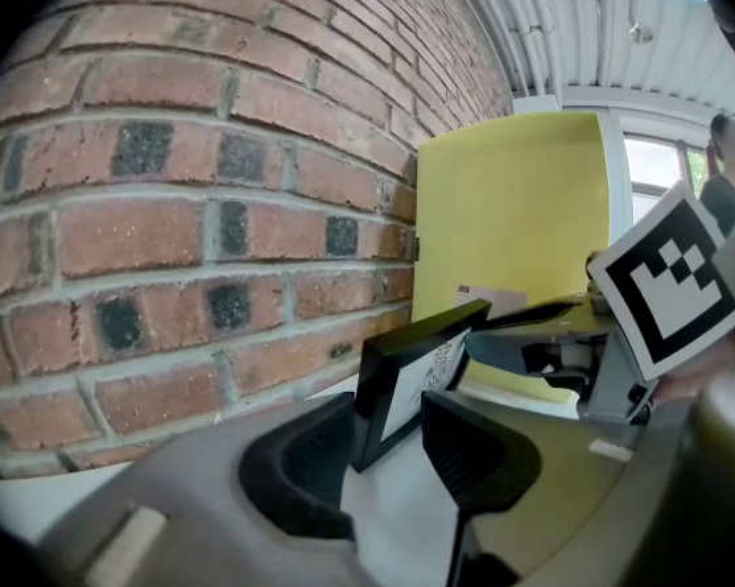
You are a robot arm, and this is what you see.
- camera to the spot at pixel (230,296) distance pls
(Unit: cm) Return JSON.
- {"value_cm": 14}
- I need to know which is nearer the camera, the spot at pixel (399,125) or the spot at pixel (430,127). Return JSON.
- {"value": "spot at pixel (399,125)"}
- Of the spot at pixel (499,157) and the spot at pixel (205,340), is the latter farther from the camera? Return JSON.
- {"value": false}
